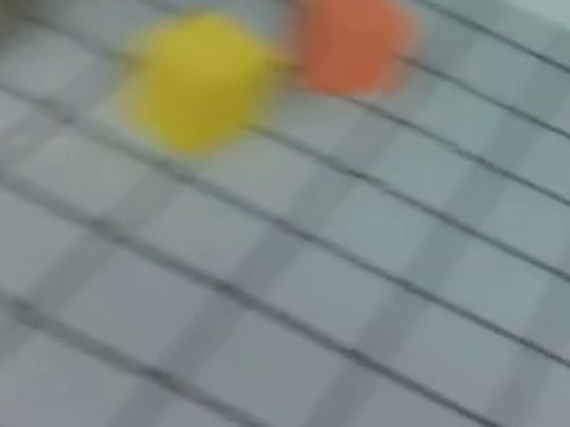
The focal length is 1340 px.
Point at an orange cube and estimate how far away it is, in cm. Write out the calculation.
Pixel: (352, 30)
Endpoints: (298, 32), (412, 32)
Apparent size = 412 - 298 = 114 px
Actual size ≈ 4.5 cm
Depth = focal length × actual size / apparent size = 1340 × 4.5 / 114 = 52.9 cm
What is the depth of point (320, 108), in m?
0.52
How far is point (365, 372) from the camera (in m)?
0.43
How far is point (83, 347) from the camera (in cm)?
40.3
